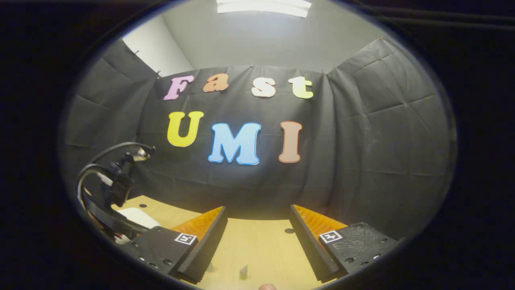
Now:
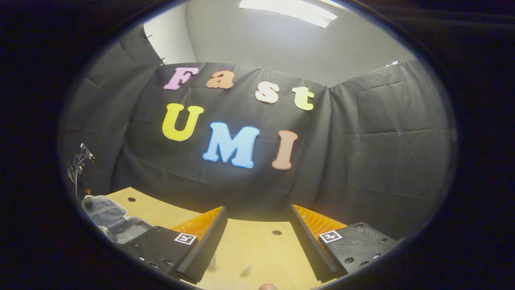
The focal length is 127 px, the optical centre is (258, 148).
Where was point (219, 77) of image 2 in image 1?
[214, 81]
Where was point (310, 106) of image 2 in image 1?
[310, 94]
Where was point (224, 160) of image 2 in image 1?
[229, 160]
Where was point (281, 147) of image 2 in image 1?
[285, 139]
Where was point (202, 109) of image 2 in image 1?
[202, 113]
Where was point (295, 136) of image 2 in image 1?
[299, 126]
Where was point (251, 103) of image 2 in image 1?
[249, 100]
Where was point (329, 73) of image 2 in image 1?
[326, 61]
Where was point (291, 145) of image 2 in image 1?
[296, 136]
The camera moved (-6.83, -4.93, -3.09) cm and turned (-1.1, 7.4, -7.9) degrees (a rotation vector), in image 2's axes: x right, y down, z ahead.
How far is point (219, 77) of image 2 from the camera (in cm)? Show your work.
Match in image 1: (214, 81)
Lens distortion: too large to triangulate
Depth ~ 83.0 cm
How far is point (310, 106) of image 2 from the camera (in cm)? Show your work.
Match in image 1: (310, 94)
Lens distortion: too large to triangulate
Depth ~ 89.1 cm
